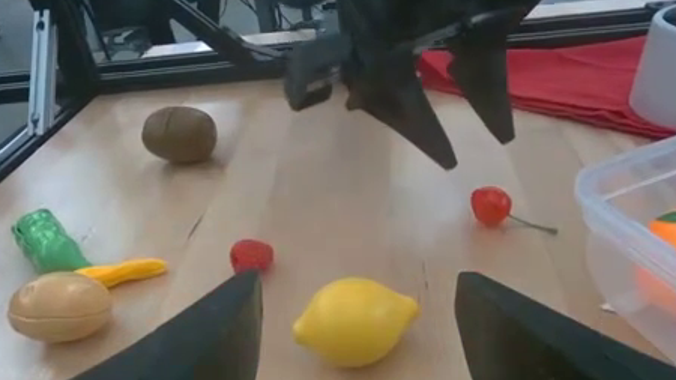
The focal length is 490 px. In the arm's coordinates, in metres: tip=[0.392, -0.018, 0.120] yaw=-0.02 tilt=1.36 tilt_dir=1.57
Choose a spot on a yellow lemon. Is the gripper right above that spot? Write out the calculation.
Yellow lemon: pixel (355, 322)
Going straight down, the gripper lands: below the picture
Offset right in the picture ≈ -0.001 m
Offset up in the picture ≈ 0.086 m
Picture right, in the arm's axes = (cos(yaw), sin(yaw)) = (cos(-0.02), sin(-0.02)) = (1.000, -0.020)
Picture up, in the arm's axes = (-sin(yaw), cos(yaw)) = (0.020, 1.000)
Move = offset right · picture right + offset up · picture up = -0.001 · (1.000, -0.020) + 0.086 · (0.020, 1.000) = (0.001, 0.086) m
Target = tip + move = (0.392, -0.018) + (0.001, 0.086) = (0.393, 0.068) m
Distance to move = √(0.001² + 0.086²) = 0.086 m
Lined up (within 0.02 m)? 0.086 ≥ 0.02, so no
